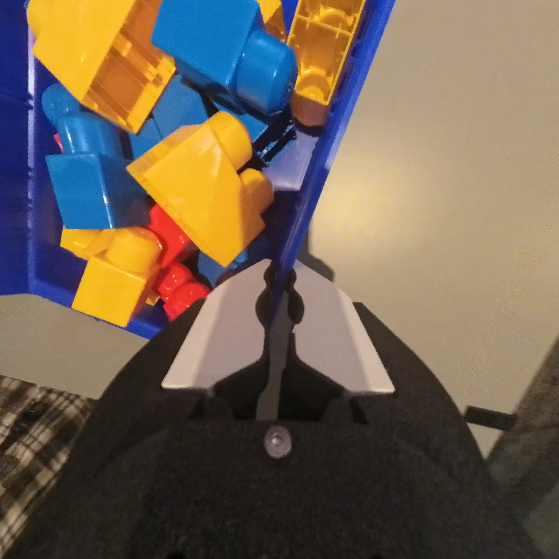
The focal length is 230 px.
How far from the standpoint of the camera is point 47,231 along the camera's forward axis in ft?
0.613

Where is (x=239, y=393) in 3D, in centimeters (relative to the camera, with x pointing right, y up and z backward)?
(-1.2, -3.3, -6.9)

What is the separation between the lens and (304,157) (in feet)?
0.537

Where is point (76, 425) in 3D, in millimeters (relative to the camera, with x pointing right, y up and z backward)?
(-291, -209, -336)

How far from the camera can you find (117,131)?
0.439 ft

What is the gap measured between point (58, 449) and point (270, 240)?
40.8cm

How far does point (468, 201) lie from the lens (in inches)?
7.27

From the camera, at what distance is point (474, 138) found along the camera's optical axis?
173 millimetres

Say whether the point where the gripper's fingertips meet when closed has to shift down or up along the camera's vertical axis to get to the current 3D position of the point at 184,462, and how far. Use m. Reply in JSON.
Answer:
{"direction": "down", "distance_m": 0.045}

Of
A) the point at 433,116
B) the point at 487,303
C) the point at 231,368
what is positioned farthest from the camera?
the point at 487,303

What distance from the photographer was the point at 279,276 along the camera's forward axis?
0.397ft

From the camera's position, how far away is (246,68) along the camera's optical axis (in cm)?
9.6

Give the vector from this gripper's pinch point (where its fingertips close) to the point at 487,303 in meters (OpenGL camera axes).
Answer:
(0.181, -0.030, -0.060)

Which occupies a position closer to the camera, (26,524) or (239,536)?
(239,536)

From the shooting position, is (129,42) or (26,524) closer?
(129,42)

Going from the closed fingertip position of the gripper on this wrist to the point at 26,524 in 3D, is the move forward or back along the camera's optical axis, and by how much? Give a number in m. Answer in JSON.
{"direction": "forward", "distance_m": 0.120}

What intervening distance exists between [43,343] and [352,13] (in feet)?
1.394

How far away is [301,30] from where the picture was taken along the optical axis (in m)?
0.106

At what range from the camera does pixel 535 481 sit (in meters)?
1.106

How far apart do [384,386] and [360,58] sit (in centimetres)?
11.6

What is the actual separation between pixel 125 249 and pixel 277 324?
0.483 ft

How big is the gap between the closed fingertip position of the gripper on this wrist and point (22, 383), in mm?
470

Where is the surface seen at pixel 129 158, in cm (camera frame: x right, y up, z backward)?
(-9.1, 7.3, -14.2)

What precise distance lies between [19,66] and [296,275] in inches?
8.63

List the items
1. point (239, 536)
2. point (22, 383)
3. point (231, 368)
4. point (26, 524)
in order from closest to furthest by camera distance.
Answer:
point (239, 536) < point (231, 368) < point (26, 524) < point (22, 383)

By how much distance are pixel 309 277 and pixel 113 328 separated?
0.862 feet
